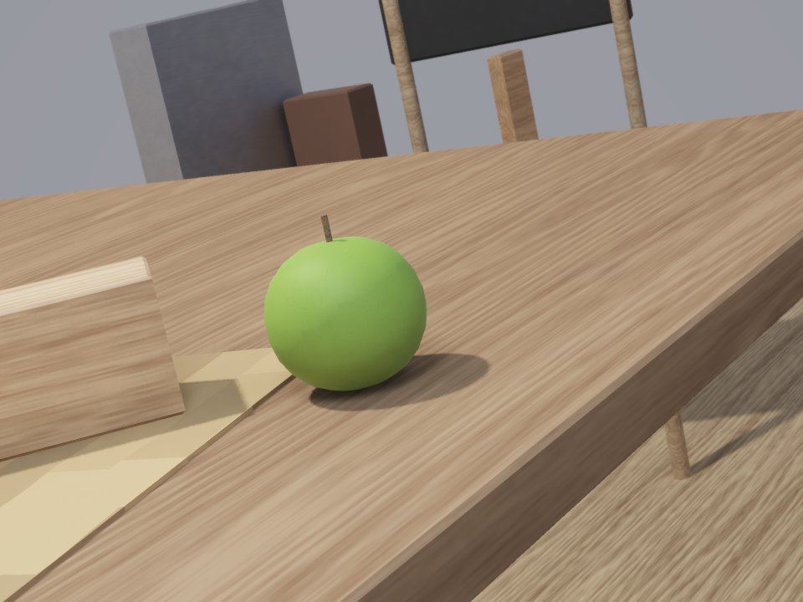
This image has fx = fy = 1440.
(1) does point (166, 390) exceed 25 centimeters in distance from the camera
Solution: Yep
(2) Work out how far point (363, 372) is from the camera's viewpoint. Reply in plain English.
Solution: Somewhere near 52.3 centimeters.
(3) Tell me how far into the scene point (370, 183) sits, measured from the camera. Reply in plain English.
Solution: About 103.6 centimeters from the camera.
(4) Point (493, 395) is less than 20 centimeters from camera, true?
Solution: Nope
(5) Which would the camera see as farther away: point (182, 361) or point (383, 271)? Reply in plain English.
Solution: Point (182, 361), it's more distant.
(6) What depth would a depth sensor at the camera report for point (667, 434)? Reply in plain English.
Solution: 218.3 centimeters, roughly.
